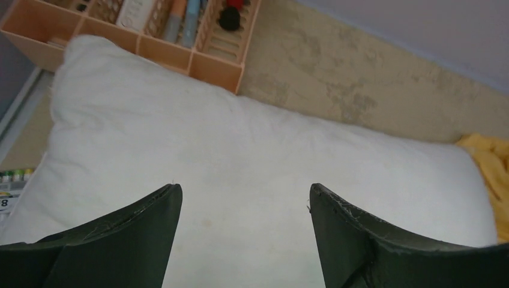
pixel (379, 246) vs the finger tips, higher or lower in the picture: Lower
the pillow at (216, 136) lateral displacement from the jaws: Left 37 millimeters
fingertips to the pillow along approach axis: 112 millimeters
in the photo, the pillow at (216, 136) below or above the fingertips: Above
